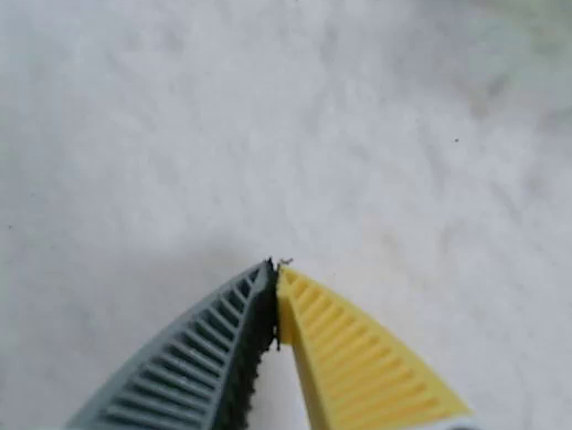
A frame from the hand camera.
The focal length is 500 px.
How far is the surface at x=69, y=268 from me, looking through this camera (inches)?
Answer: Looking through the camera, the surface at x=69, y=268 is about 6.3 in away.
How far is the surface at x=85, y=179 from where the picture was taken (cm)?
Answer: From where the picture was taken, the surface at x=85, y=179 is about 16.2 cm away.
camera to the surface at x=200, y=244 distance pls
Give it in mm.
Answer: The camera sees the surface at x=200, y=244 at a depth of 153 mm.
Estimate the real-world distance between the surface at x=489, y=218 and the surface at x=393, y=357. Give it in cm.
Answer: The vector from the surface at x=489, y=218 to the surface at x=393, y=357 has a length of 6.2 cm.
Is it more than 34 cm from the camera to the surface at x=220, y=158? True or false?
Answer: false
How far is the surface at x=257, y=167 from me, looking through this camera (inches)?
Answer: From the viewpoint of this photo, the surface at x=257, y=167 is 6.0 in away.
